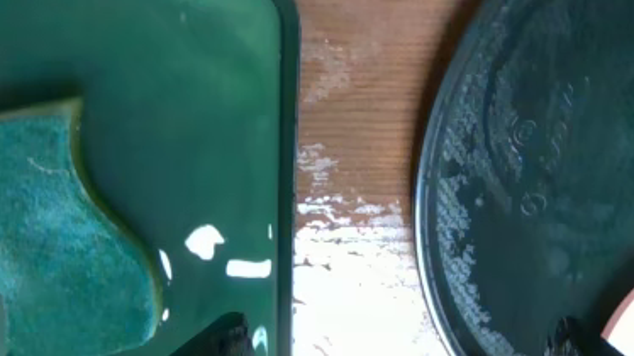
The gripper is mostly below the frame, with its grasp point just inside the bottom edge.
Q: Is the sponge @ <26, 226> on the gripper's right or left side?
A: left
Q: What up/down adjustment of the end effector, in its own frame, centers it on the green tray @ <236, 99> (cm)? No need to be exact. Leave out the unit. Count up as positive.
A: -2
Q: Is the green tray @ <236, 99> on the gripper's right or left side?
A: left
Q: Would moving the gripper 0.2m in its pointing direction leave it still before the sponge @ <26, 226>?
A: No
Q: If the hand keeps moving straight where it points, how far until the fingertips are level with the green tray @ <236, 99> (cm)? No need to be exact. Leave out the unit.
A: 17
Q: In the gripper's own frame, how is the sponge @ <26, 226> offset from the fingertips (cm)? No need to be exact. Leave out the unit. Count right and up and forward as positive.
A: [-16, -6, 12]
